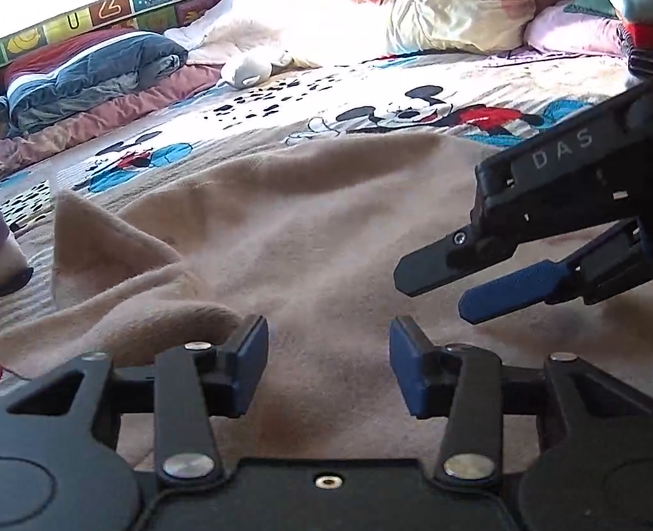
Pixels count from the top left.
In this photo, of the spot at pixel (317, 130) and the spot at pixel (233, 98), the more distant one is the spot at pixel (233, 98).
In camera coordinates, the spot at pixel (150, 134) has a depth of 90.6 cm.
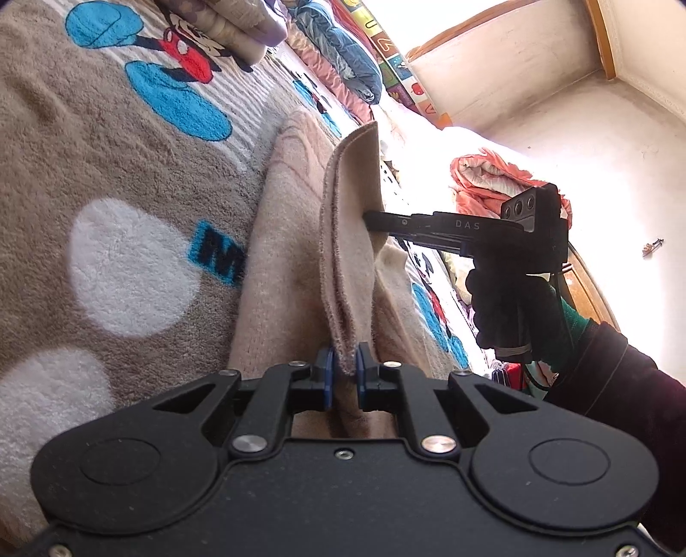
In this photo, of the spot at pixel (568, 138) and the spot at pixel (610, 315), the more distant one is the spot at pixel (568, 138).
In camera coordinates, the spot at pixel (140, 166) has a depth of 14.1 cm.
